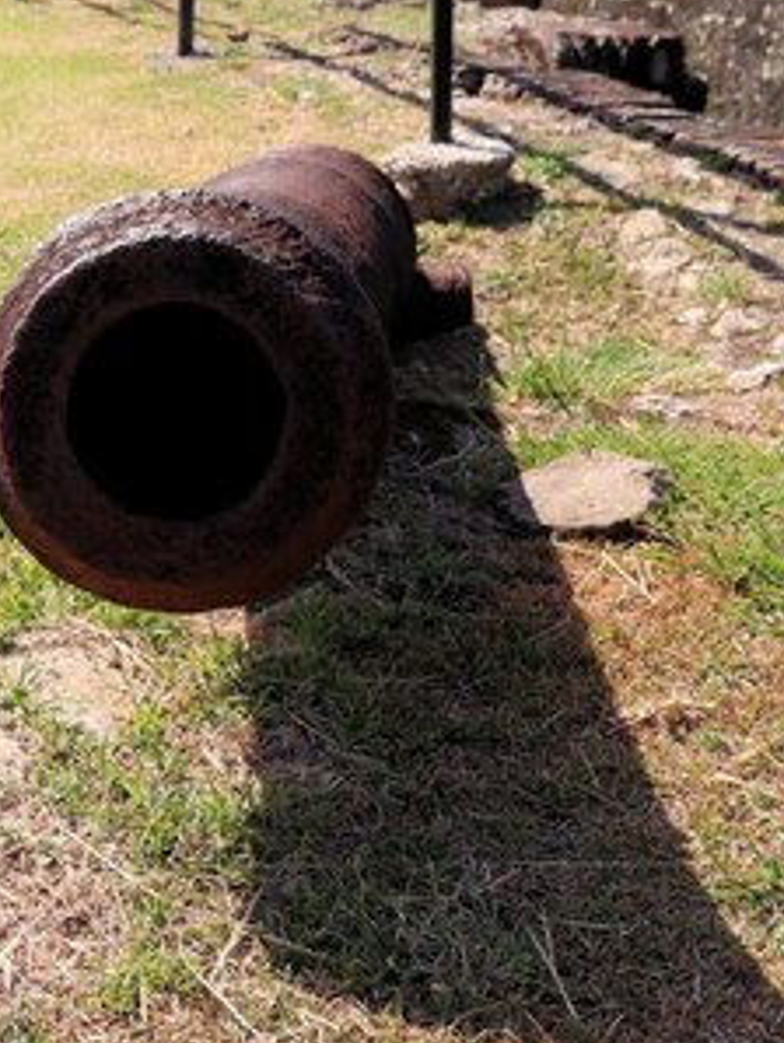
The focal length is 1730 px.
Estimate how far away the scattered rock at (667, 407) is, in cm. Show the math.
Edge pixels: (630, 404), (696, 410)
Actual span ~ 12.9 cm
Span in pixels = sqrt((696 - 630)**2 + (410 - 404)**2) = 66 px
Distance = focal length * actual span / span in pixels = 1730 * 12.9 / 66 = 338.1 cm
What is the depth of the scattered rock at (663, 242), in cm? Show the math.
Edge pixels: (618, 248), (694, 248)
Actual span ~ 18.7 cm
Span in pixels = 694 - 618 = 76 px
Distance = focal length * actual span / span in pixels = 1730 * 18.7 / 76 = 425.7 cm
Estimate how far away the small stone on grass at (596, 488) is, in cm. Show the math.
Edge pixels: (504, 496), (667, 491)
Actual span ~ 26.7 cm
Span in pixels = sqrt((667 - 504)**2 + (496 - 491)**2) = 163 px
Distance = focal length * actual span / span in pixels = 1730 * 26.7 / 163 = 283.4 cm
